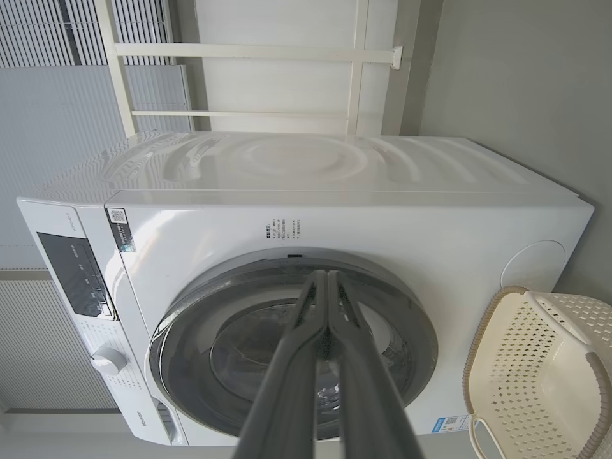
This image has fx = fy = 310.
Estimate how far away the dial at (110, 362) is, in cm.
51.7
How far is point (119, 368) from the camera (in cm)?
51.7
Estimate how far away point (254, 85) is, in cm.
111.1
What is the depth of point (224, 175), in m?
0.469
